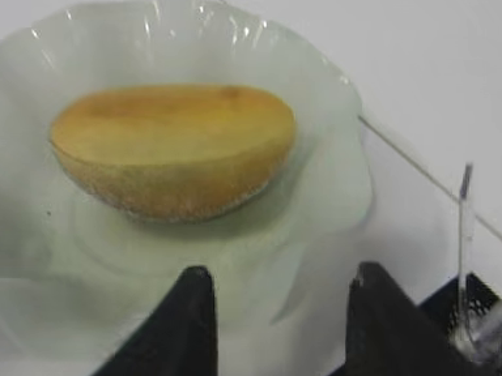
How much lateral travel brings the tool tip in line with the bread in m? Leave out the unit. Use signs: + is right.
-0.048
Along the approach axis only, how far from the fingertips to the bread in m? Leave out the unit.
0.172
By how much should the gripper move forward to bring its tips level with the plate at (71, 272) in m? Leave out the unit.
0.166
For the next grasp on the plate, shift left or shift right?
left
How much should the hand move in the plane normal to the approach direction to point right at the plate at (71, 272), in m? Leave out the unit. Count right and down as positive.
-0.100, 0.113
